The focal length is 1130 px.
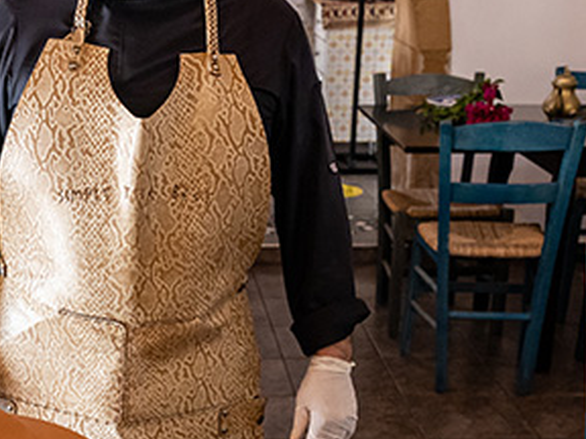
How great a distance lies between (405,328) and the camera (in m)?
4.22

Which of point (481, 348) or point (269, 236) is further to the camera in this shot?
point (269, 236)

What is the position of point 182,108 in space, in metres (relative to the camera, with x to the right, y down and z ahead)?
(-0.15, -0.15, 1.52)

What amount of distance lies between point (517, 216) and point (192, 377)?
422cm

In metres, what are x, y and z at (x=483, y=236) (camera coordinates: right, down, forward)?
(0.65, 0.06, 4.05)

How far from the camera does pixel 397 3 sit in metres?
5.33

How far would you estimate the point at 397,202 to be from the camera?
4500mm

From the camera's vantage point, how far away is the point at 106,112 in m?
1.51

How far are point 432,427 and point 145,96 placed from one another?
7.75 ft

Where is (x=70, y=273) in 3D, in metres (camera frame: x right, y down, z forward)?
(-0.31, 0.07, 1.54)

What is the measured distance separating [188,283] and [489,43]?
395 centimetres

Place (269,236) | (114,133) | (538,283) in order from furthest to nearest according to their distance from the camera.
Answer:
(269,236) → (538,283) → (114,133)

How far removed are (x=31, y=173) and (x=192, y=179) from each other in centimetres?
22

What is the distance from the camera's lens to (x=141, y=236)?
151cm

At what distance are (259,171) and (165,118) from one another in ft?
0.54

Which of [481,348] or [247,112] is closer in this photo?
[247,112]

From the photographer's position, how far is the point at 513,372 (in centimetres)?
418

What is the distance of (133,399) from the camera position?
1.55 m

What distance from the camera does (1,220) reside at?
5.20ft

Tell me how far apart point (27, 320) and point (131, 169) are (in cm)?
28

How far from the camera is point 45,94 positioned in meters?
1.52

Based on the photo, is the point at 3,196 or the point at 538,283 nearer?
the point at 3,196

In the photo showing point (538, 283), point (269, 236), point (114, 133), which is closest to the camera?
point (114, 133)
